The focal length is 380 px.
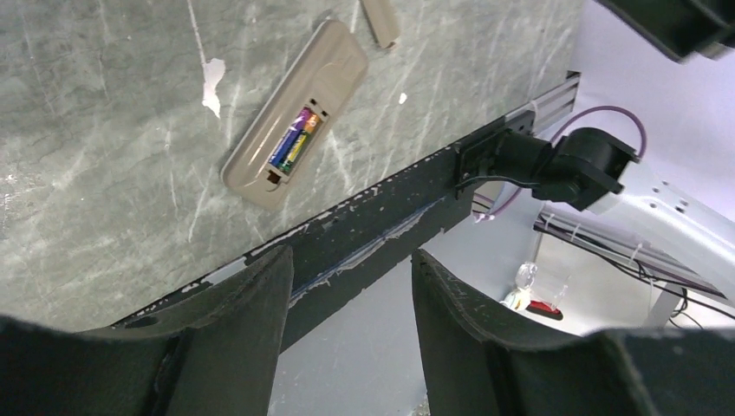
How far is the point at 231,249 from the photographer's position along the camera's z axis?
0.877ft

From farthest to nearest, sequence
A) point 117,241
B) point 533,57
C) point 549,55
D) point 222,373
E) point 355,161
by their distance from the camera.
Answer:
point 549,55 → point 533,57 → point 355,161 → point 117,241 → point 222,373

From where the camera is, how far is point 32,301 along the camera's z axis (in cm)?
19.0

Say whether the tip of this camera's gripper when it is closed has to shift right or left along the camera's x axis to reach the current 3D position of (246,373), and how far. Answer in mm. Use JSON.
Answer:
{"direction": "left", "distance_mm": 24}

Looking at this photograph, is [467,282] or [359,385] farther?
[467,282]

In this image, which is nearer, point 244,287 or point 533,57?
point 244,287

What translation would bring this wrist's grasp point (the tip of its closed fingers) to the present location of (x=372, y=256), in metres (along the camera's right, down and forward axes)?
(0.012, 0.031, 0.240)

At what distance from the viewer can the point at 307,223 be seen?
31.2 cm

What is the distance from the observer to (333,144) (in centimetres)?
30.0

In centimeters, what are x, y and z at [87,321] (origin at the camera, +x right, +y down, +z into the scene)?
(-16.1, 6.4, 21.4)

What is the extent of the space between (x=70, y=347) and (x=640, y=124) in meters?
0.784

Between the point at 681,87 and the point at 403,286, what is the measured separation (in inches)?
20.86

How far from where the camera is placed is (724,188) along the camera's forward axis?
578 millimetres

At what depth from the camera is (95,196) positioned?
0.194 m

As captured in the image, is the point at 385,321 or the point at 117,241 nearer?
the point at 117,241

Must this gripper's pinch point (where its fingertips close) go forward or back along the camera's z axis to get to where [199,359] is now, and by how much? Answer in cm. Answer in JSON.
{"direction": "back", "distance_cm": 8.3}

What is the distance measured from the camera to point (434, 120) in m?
0.390

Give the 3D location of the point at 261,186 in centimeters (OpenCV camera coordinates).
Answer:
(-6.7, -1.5, 24.0)

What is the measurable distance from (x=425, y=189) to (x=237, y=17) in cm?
26.8

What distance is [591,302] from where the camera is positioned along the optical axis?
0.944 m

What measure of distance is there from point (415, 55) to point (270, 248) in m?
0.209

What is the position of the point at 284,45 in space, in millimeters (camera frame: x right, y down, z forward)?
(-52, -106, 239)

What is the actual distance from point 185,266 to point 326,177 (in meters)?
0.124

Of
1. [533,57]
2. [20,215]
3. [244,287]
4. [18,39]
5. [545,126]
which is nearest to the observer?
[244,287]

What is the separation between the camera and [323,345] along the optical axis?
387 mm

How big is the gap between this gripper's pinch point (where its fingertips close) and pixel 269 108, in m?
0.130

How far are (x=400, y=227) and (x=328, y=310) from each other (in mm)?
117
